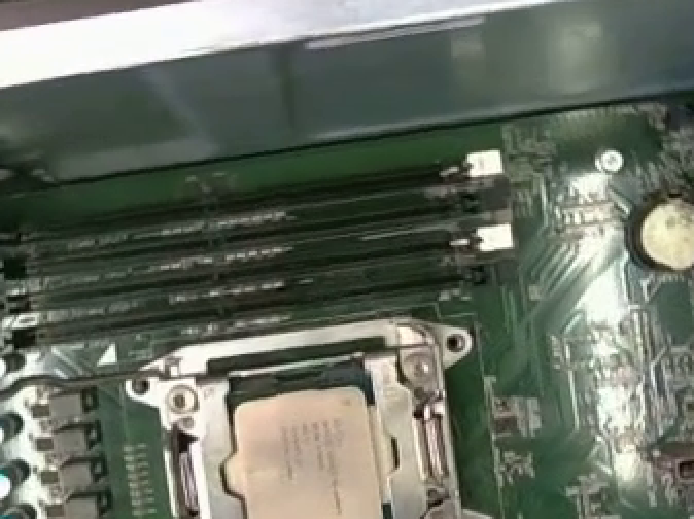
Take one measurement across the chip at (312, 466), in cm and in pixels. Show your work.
Real span ≈ 4.4 cm
Endpoints: (227, 478), (378, 457)
Span in the image = √((378 - 227)² + (478 - 457)²) = 152 px
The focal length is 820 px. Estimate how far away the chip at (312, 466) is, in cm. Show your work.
Distance from the camera = focal length × real span / span in the image = 820 × 4.4 / 152 = 23.7 cm
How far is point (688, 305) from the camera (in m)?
0.239
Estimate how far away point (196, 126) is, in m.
0.194
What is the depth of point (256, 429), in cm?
23.5
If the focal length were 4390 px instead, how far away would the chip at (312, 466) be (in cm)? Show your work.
Distance from the camera = focal length × real span / span in the image = 4390 × 4.4 / 152 = 127.1 cm
